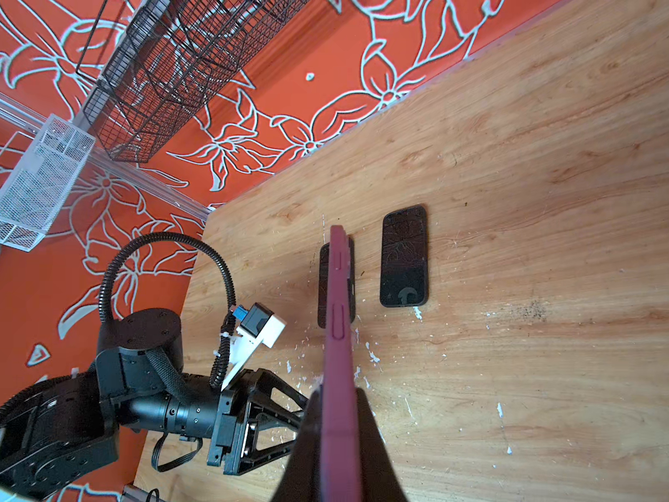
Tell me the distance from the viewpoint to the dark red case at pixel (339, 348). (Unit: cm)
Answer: 8.4 cm
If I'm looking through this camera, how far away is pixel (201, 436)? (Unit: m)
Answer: 0.310 m
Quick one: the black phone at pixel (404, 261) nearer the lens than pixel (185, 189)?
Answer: yep
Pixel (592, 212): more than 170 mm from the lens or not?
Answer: yep
